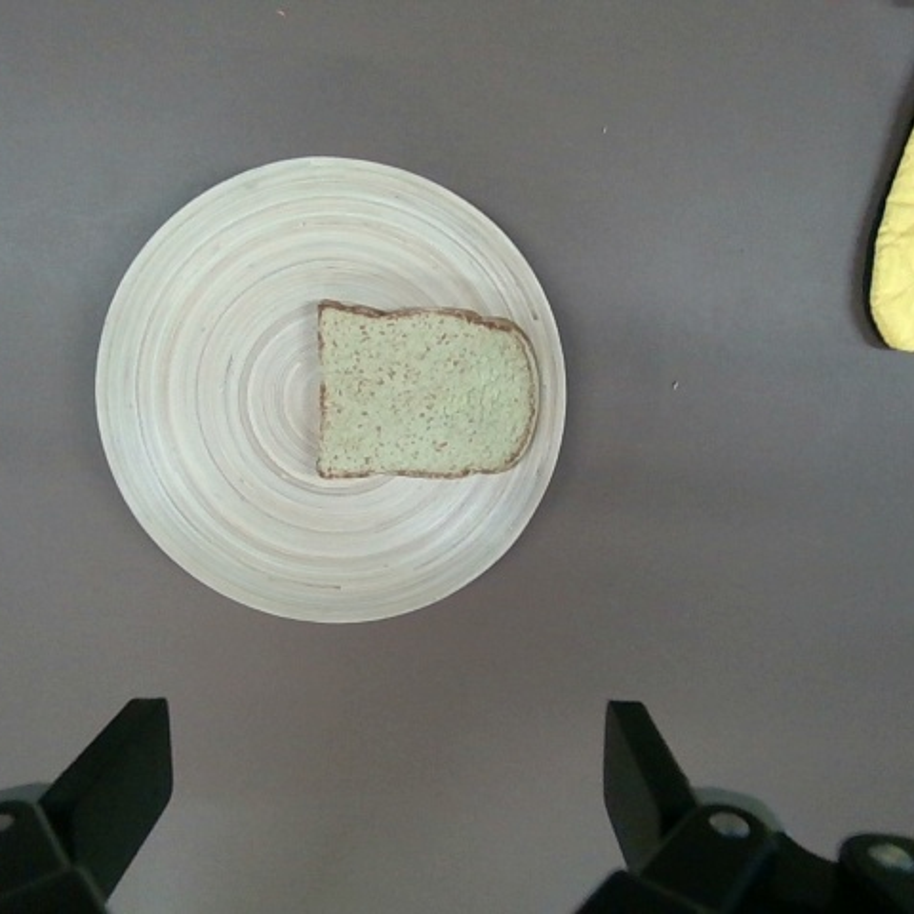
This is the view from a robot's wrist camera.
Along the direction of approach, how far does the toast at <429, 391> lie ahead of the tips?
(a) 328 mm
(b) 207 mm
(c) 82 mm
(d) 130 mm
(a)
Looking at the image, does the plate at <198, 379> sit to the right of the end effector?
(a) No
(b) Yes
(a)
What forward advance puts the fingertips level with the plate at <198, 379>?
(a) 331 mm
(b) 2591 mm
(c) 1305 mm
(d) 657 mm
(a)
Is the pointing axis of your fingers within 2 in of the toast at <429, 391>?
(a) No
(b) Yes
(a)
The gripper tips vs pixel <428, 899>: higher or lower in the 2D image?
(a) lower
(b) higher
(b)
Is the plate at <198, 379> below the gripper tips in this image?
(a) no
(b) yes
(a)
